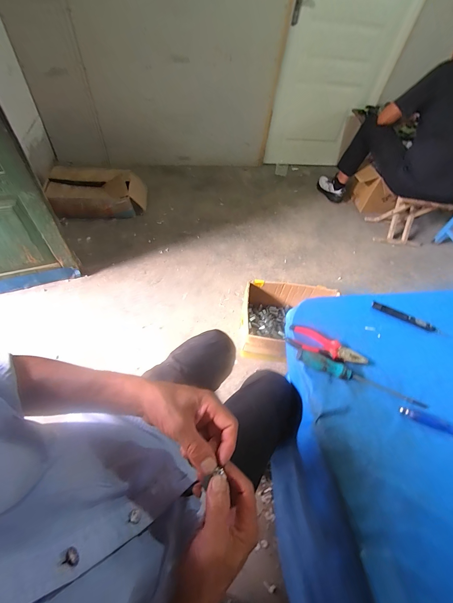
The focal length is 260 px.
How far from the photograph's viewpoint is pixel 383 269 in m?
1.556

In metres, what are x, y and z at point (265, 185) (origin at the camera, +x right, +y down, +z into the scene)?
(0.313, -0.927, 2.087)

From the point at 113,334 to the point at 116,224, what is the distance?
76.5cm

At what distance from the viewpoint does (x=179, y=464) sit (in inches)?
15.86

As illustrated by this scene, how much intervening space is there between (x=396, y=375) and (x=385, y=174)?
157.7 centimetres

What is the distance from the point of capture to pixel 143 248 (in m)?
1.575

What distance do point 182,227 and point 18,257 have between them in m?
0.851

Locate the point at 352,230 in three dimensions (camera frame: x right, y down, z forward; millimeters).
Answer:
(849, -480, 1770)

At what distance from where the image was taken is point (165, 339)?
1225 millimetres

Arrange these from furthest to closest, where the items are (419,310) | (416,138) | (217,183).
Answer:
(217,183)
(416,138)
(419,310)

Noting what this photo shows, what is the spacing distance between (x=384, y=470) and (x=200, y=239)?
1426 mm

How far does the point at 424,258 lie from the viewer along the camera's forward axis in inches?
63.56

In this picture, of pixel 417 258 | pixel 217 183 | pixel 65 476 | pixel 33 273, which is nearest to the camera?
pixel 65 476

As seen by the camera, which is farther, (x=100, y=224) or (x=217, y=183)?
(x=217, y=183)

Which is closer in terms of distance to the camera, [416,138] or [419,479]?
[419,479]

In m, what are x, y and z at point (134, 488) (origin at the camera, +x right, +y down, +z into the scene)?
(-0.120, 0.244, 0.342)

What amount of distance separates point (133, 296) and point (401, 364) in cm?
114.5

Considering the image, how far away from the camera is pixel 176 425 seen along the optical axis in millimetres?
305

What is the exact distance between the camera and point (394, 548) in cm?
36.8

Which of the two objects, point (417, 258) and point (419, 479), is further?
point (417, 258)

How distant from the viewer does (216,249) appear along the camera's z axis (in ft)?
5.226

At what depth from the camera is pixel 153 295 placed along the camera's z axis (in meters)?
1.334

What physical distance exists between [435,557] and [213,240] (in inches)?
59.50
